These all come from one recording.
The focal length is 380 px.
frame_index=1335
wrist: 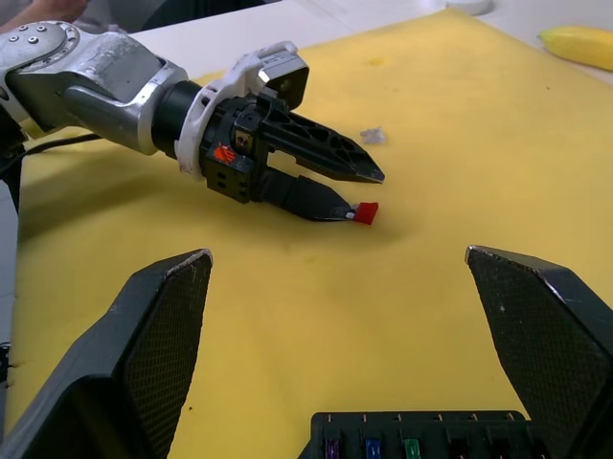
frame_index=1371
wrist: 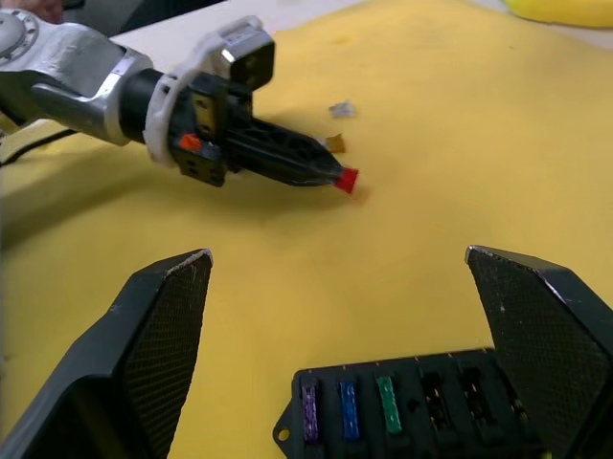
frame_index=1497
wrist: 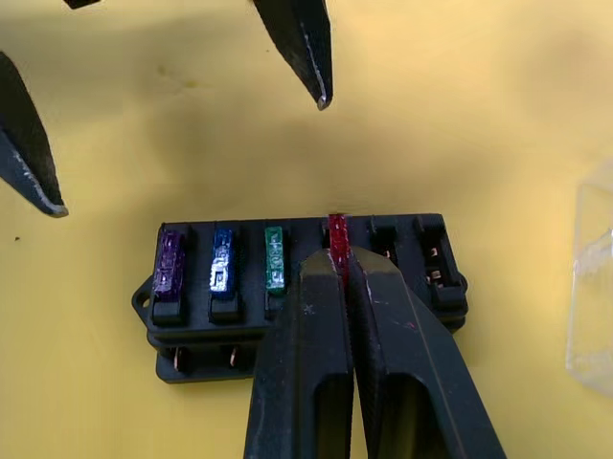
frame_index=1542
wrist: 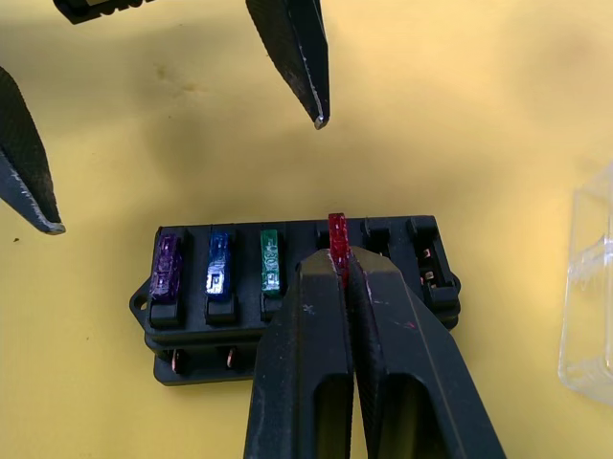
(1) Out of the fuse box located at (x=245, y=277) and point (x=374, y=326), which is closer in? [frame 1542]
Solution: Point (x=374, y=326), by the look of it.
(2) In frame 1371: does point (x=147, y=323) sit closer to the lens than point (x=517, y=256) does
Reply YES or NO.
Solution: YES
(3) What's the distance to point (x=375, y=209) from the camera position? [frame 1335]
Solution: Maybe 248 mm.
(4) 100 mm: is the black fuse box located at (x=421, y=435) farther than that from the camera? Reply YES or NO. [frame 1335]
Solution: YES
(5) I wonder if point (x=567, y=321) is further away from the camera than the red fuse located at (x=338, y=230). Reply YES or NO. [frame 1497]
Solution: YES
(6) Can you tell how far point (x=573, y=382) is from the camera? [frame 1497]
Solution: Estimated at 120 mm.
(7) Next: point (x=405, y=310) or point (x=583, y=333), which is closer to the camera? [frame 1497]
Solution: Point (x=405, y=310) is the nearer one.
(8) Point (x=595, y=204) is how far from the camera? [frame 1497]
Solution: 159 mm or so.
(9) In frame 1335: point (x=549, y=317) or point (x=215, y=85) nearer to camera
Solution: It's point (x=549, y=317).
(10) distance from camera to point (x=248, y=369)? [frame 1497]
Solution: Around 113 mm.
